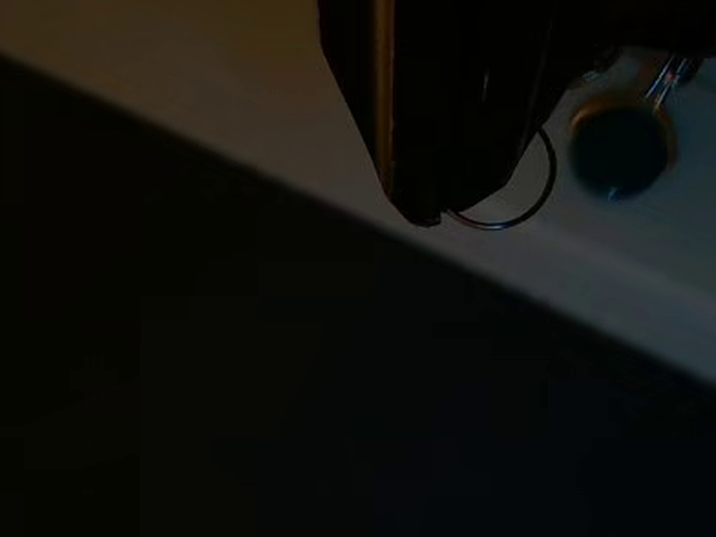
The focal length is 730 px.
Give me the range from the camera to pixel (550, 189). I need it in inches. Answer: 6 in
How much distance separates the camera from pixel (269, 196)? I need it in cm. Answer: 17 cm
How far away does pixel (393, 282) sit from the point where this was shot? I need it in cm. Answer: 17 cm
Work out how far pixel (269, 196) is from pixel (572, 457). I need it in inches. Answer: 4 in
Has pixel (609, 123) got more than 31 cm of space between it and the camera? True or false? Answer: False
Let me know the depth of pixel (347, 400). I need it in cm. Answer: 18 cm
